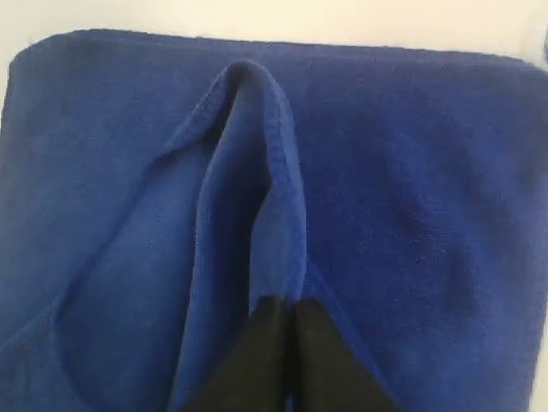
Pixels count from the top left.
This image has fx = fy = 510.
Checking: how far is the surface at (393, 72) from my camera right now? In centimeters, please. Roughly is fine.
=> 22 centimeters
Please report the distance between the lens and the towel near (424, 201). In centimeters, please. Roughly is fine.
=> 20 centimeters
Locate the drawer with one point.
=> not in view
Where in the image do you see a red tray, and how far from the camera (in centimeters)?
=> not in view
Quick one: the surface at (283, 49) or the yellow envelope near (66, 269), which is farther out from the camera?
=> can't see any yellow envelope
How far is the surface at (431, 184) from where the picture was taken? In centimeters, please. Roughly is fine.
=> 20 centimeters
